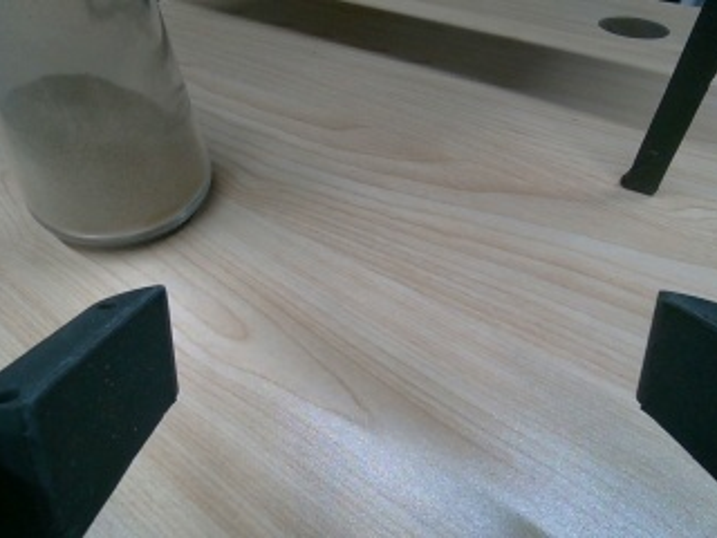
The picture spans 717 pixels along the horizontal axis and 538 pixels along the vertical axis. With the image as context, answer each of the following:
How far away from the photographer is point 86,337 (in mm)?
69

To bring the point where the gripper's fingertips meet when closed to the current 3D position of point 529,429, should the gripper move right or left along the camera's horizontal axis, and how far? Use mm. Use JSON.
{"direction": "right", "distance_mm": 37}

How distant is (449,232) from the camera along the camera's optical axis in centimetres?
19.1

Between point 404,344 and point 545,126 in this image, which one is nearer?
point 404,344

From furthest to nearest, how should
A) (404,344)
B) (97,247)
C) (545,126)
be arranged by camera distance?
(545,126) → (97,247) → (404,344)

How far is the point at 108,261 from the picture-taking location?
0.181 metres

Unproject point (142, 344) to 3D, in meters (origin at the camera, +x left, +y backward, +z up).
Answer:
(0.036, -0.080, -0.012)

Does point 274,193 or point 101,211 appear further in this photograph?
point 274,193

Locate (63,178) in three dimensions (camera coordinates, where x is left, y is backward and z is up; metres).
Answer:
(0.100, -0.165, 0.031)

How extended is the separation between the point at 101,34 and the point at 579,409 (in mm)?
176

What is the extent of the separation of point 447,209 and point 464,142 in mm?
56

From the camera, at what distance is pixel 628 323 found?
15.8 centimetres

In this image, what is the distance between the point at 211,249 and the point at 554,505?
0.456 ft

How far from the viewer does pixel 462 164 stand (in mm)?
224

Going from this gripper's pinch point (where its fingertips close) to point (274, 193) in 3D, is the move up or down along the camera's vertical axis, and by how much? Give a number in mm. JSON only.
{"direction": "up", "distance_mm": 39}

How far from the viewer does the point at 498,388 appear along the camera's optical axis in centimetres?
14.2

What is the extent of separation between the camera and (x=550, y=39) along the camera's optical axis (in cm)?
33.6

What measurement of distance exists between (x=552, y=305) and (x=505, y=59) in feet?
0.689

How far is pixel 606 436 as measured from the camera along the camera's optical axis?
13.1 centimetres

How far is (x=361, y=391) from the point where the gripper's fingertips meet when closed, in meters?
0.042

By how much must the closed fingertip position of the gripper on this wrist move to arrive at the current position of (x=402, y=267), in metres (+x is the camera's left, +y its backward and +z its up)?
(-0.006, -0.065, 0.007)

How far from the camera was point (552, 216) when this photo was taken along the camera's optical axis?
19.8cm

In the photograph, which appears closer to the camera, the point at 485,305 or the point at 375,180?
the point at 485,305

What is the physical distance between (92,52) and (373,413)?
134 millimetres

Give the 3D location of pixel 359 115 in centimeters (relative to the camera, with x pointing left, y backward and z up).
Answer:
(-0.1, -25.8, 8.1)

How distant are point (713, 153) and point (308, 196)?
0.641ft

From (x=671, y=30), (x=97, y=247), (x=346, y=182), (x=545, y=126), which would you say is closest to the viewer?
(x=97, y=247)
